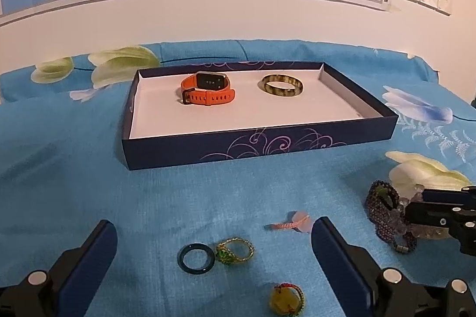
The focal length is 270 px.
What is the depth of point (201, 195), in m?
0.207
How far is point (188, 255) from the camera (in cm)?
16.2
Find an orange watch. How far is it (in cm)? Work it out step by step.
Location: (211, 92)
Edge pixels: (181, 89), (231, 89)
Apparent span = 231 - 181 = 50 px
Physical span ≈ 6.2 cm
Distance from the camera = focal length × physical span / apparent span = 270 × 6.2 / 50 = 33.5 cm
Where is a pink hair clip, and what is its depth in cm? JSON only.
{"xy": [301, 222], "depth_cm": 18.1}
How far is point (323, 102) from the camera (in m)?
0.346
